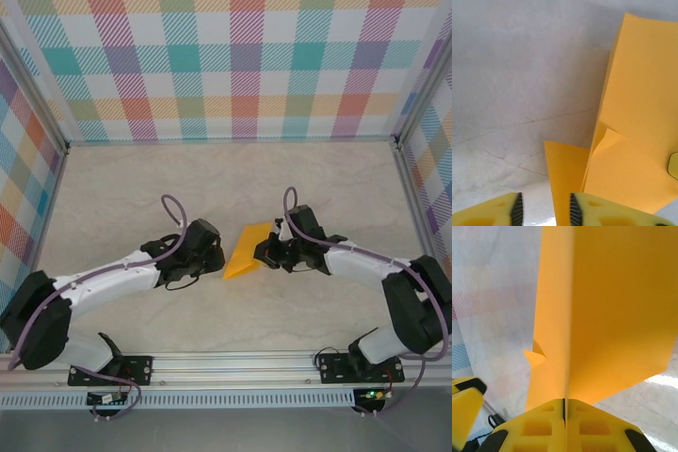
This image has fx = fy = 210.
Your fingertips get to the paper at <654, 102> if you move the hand 3 inches right, 1 inch up and 3 inches forward.
